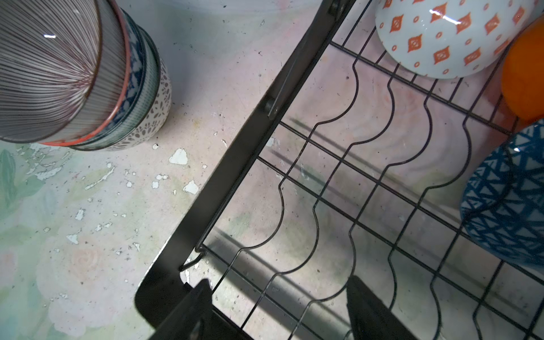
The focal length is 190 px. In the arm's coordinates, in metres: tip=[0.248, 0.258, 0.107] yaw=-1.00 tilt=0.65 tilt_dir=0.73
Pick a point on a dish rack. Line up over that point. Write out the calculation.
Dish rack: at (329, 197)
Spot straight below the gripper: (286, 251)
Error right in the picture ≈ 0.042 m
Error up in the picture ≈ 0.048 m
Picture right, in the arm's axes = (cos(yaw), sin(yaw)) = (cos(-1.00), sin(-1.00)) = (0.540, -0.841)
Picture up, in the arm's axes = (-sin(yaw), cos(yaw)) = (0.841, 0.540)
Move = error right × picture right + error up × picture up = 0.042 × (0.540, -0.841) + 0.048 × (0.841, 0.540) = (0.063, -0.009) m
New position = tip + move = (0.248, 0.258) + (0.063, -0.009) = (0.311, 0.249) m
Length of the move = √(0.063² + (-0.009)²) = 0.064 m
Lined up to begin with (within 0.02 m)? 0.064 ≥ 0.02, so no
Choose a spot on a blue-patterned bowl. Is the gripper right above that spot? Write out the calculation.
Blue-patterned bowl: at (493, 178)
Spot straight below the gripper: (286, 251)
Error right in the picture ≈ 0.179 m
Error up in the picture ≈ 0.060 m
Picture right, in the arm's axes = (cos(yaw), sin(yaw)) = (cos(-1.00), sin(-1.00)) = (0.540, -0.841)
Picture up, in the arm's axes = (-sin(yaw), cos(yaw)) = (0.841, 0.540)
Move = error right × picture right + error up × picture up = 0.179 × (0.540, -0.841) + 0.060 × (0.841, 0.540) = (0.147, -0.118) m
New position = tip + move = (0.248, 0.258) + (0.147, -0.118) = (0.395, 0.140) m
Length of the move = √(0.147² + (-0.118)²) = 0.189 m
Lined up (within 0.02 m)? 0.189 ≥ 0.02, so no
